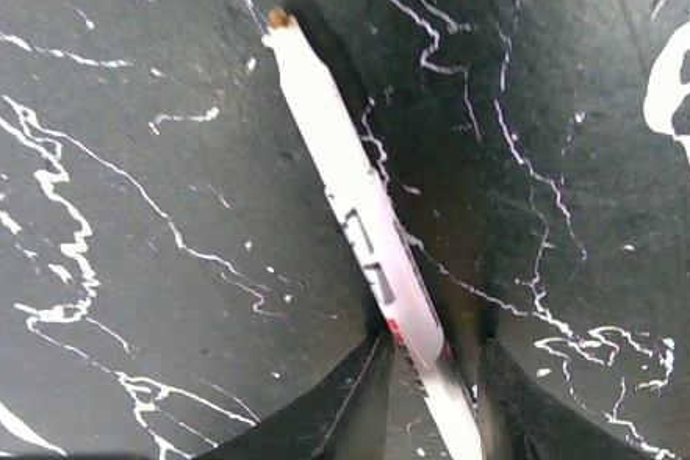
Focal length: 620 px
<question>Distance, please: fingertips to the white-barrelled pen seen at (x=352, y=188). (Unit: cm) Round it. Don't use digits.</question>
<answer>Five centimetres.</answer>
